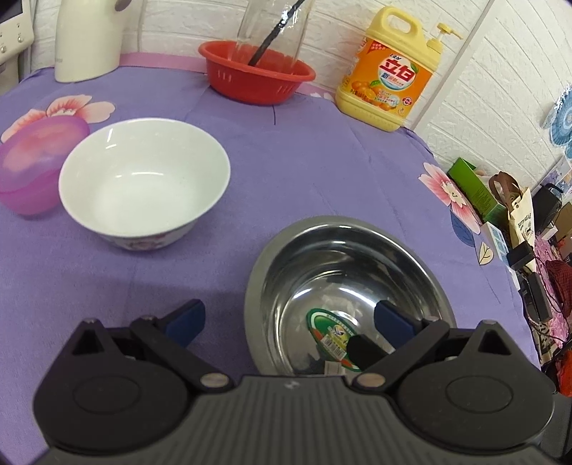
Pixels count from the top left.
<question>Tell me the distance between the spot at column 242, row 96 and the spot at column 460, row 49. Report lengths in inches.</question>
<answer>20.8 inches</answer>
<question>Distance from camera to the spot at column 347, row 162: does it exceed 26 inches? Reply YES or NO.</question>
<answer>NO</answer>
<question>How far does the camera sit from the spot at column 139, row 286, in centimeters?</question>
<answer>14.4 centimeters</answer>
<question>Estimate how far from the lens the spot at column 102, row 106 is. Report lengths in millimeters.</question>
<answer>236 millimeters</answer>
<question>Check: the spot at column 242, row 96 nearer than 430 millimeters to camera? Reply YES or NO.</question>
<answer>YES</answer>
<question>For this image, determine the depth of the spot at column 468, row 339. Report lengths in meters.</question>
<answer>0.078 meters</answer>
